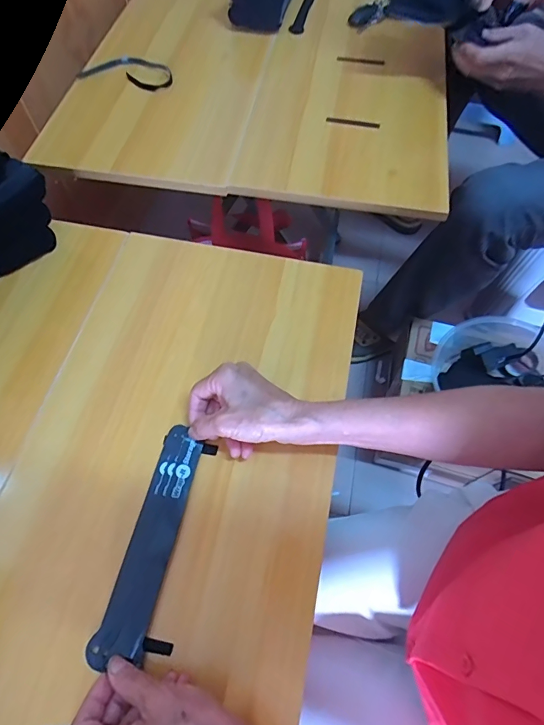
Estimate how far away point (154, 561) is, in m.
0.364
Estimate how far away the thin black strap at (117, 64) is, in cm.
68.0
